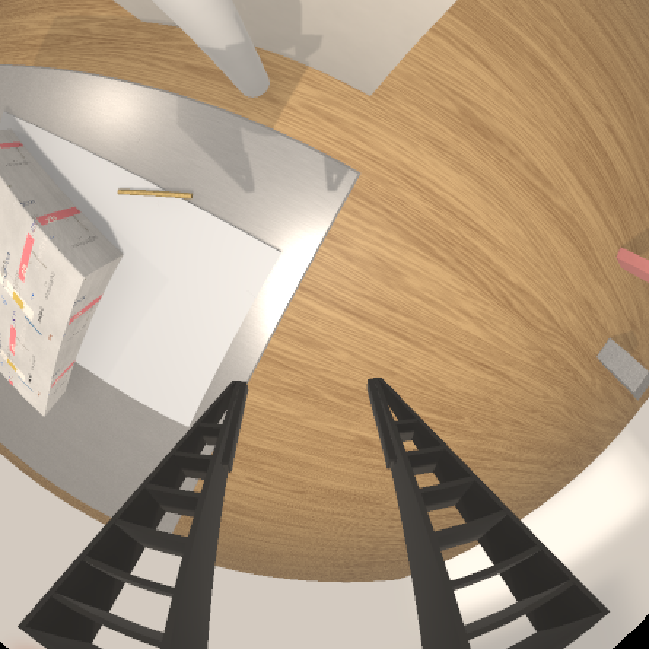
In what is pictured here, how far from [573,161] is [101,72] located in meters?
1.775

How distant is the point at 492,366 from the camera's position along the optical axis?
1.143m

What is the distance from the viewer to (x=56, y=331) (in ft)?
0.553

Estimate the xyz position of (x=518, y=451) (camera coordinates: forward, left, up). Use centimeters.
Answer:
(158.6, -136.8, -92.3)

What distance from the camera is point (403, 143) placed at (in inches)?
27.60

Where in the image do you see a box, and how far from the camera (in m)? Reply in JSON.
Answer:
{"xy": [25, 266], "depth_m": 0.138}

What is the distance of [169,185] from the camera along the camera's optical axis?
17.6cm

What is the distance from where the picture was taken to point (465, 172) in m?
0.744

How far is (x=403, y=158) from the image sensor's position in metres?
0.723

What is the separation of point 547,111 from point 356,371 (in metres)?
1.257

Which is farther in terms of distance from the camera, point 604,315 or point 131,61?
point 604,315

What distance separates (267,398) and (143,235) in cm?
103.7

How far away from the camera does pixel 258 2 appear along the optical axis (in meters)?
0.286

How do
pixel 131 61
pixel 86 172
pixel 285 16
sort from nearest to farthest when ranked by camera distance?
pixel 86 172
pixel 285 16
pixel 131 61

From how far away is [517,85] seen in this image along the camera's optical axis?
0.574 metres

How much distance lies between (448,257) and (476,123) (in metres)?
0.464

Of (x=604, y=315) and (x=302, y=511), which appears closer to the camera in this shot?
(x=604, y=315)

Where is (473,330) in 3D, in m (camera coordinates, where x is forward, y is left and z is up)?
(1.036, -0.588, -0.032)
